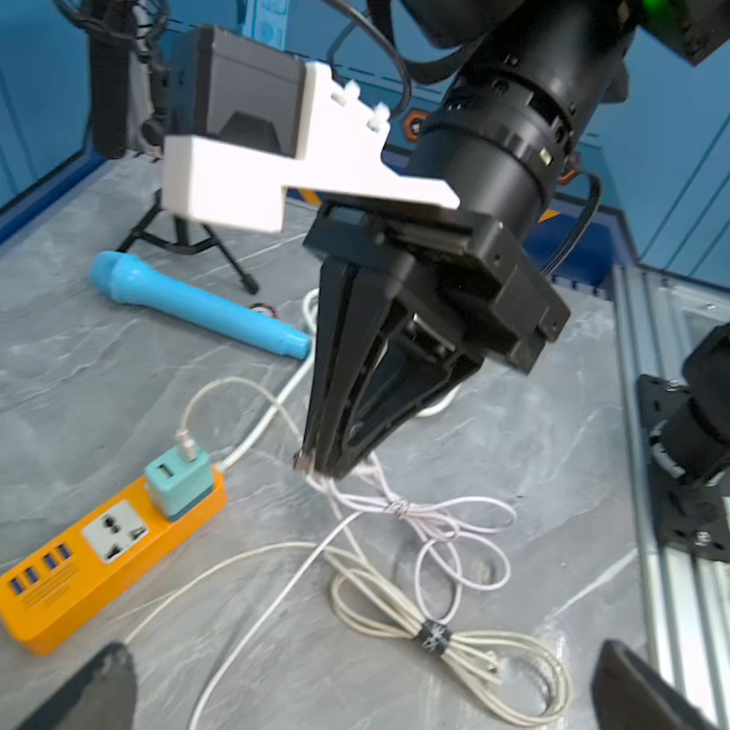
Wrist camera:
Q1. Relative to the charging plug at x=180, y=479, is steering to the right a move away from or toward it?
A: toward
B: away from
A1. B: away from

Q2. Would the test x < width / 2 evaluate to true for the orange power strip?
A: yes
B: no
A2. A: yes

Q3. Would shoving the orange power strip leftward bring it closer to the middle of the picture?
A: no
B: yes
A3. A: no

